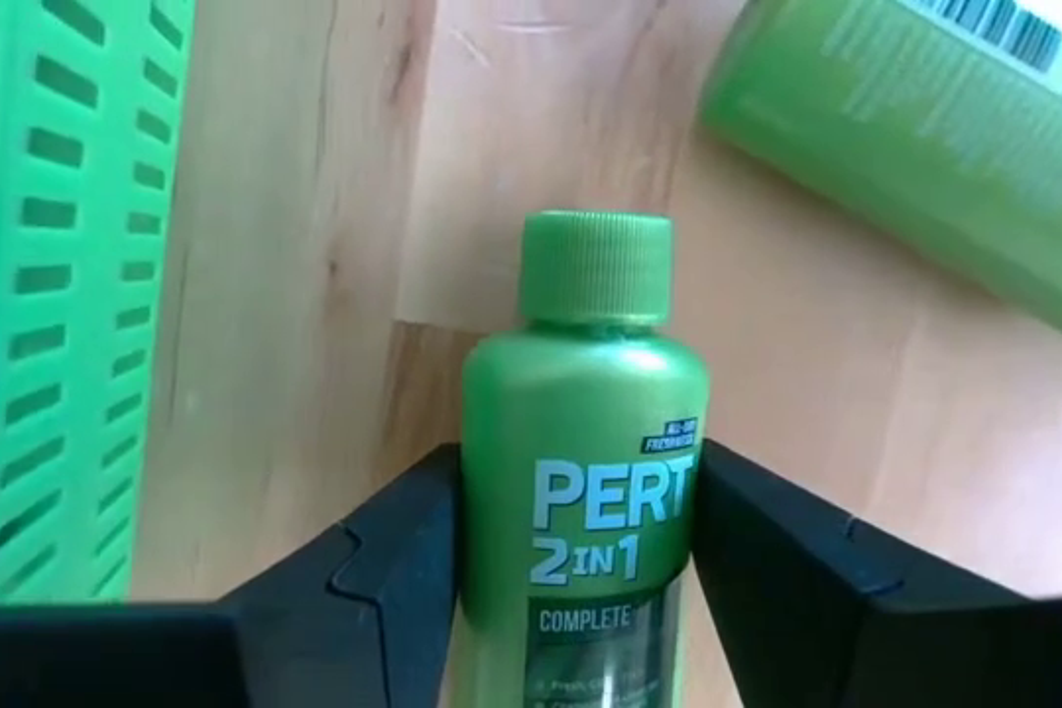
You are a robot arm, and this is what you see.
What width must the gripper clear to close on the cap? roughly 0.015m
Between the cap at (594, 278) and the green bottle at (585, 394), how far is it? roughly 0.016m
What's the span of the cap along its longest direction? roughly 0.021m
